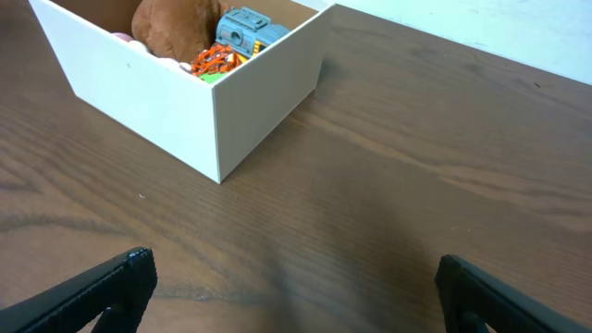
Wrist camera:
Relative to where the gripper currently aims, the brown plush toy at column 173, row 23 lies 12cm left and 8cm up.
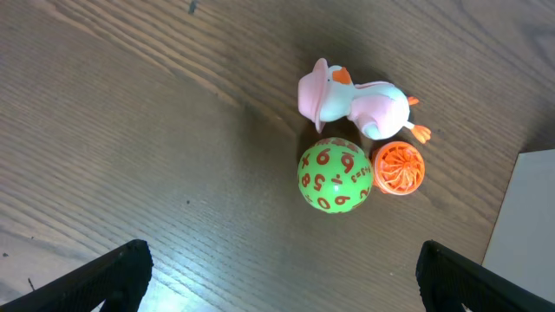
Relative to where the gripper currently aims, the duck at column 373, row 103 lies 8cm right and 0cm up.
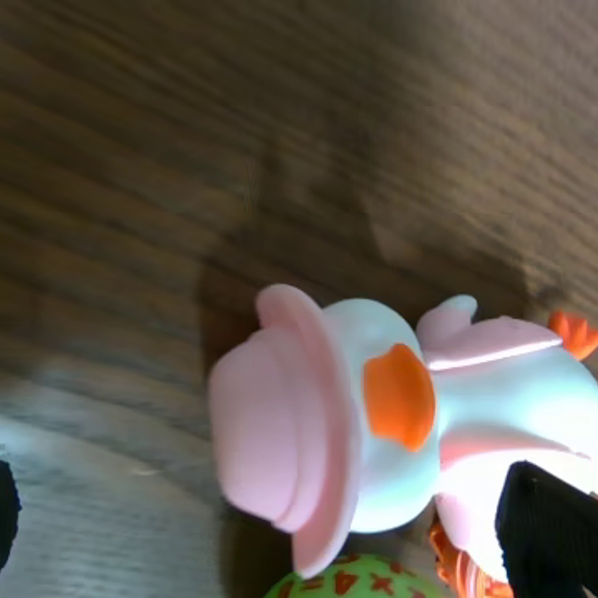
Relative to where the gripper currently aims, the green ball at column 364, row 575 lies 3cm right and 6cm down.
